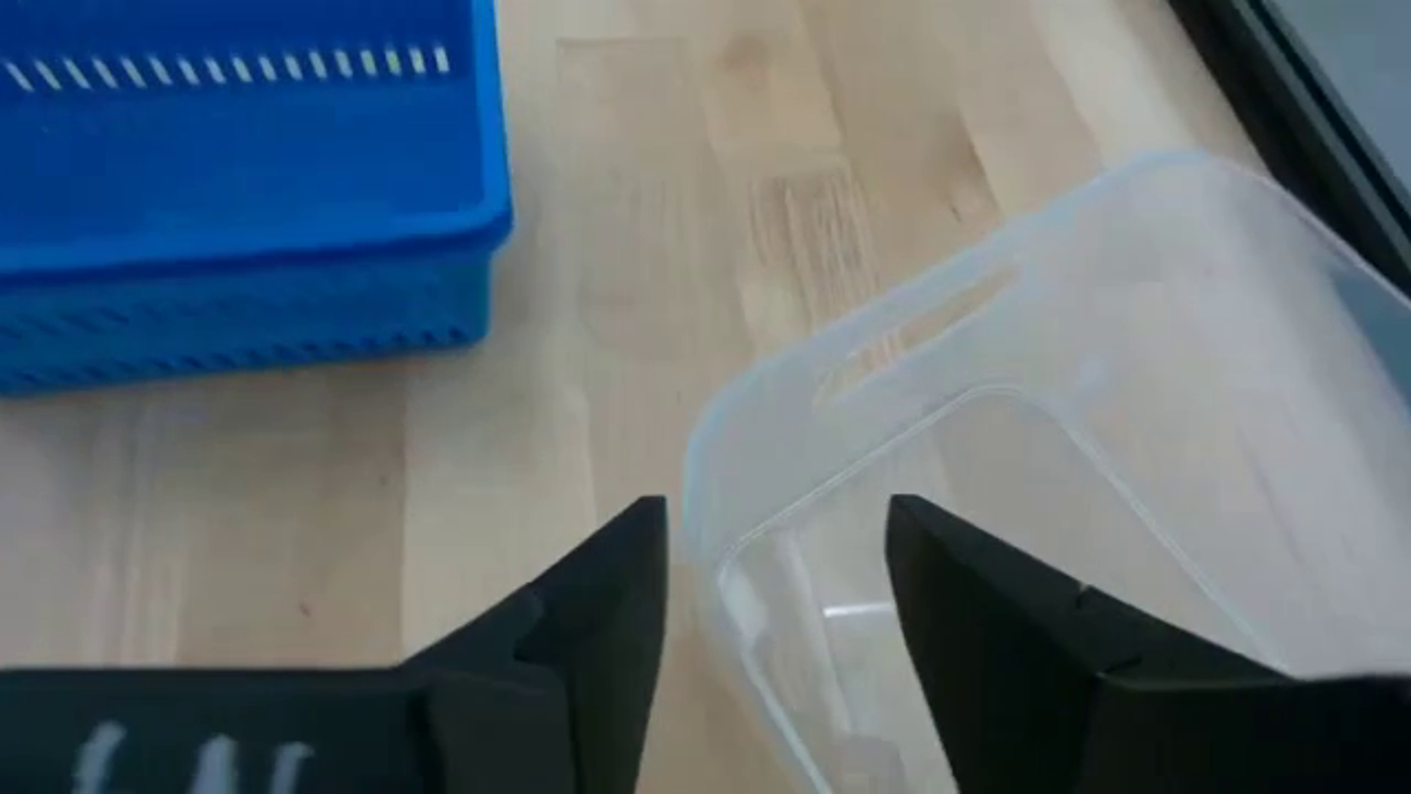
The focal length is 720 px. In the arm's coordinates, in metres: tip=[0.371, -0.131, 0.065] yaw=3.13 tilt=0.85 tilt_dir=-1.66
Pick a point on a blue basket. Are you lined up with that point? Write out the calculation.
Blue basket: pixel (208, 208)
Going straight down, the gripper lands at: (728, 606)
Gap right in the image ≈ -0.144 m
Gap up in the image ≈ 0.102 m
Image right, in the arm's axes = (cos(yaw), sin(yaw)) = (cos(3.13), sin(3.13)) = (-1.000, 0.012)
Image up, in the arm's axes = (-sin(yaw), cos(yaw)) = (-0.012, -1.000)
Move = gap right × image right + gap up × image up = -0.144 × (-1.000, 0.012) + 0.102 × (-0.012, -1.000) = (0.143, -0.104) m
New position = tip + move = (0.371, -0.131) + (0.143, -0.104) = (0.514, -0.235) m
Distance to move = √(0.143² + (-0.104)²) = 0.177 m
Lined up (within 0.02 m)? 0.177 ≥ 0.02, so no
